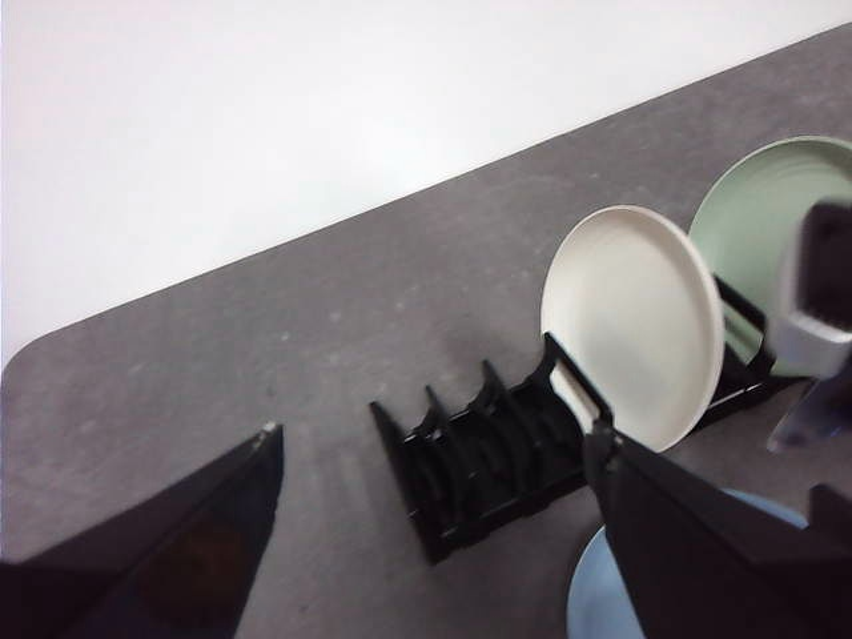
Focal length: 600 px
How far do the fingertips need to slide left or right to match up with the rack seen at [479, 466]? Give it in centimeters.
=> right: 3.8cm
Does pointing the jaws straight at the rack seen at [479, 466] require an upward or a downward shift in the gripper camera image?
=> down
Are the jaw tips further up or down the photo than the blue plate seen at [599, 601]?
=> up
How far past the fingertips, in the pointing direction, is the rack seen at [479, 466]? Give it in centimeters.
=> 33.6cm
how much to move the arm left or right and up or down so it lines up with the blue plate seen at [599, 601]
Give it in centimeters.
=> right: 11.8cm, down: 27.2cm
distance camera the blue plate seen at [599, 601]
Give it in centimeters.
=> 43.9cm
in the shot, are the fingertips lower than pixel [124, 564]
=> no
